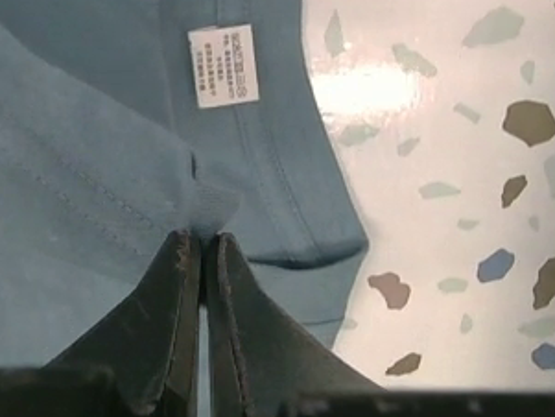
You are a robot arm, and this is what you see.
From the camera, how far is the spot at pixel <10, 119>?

I'd say 23.5 cm.

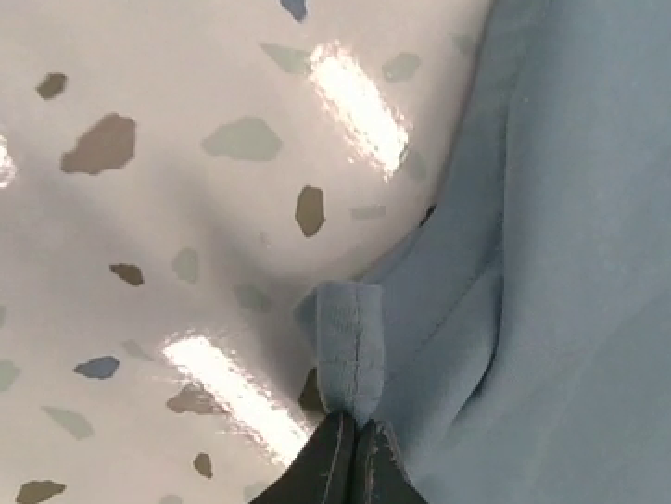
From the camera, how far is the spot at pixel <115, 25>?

I'd say 18.3 cm.

